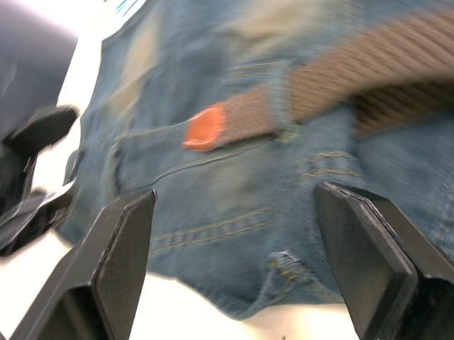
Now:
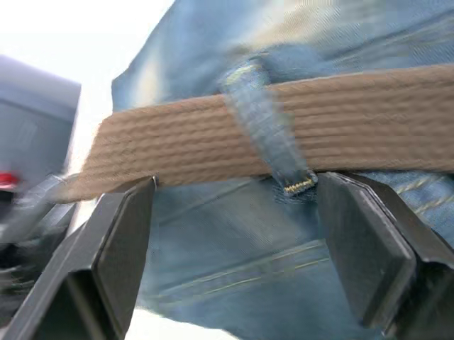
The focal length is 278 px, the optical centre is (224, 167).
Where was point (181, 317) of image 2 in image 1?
hidden
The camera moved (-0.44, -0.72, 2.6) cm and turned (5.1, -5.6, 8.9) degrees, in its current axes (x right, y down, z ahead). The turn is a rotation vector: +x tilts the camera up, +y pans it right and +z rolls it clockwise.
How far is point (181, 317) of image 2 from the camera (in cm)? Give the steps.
In image 1: hidden, so can't triangulate
Depth ≈ 12.8 cm
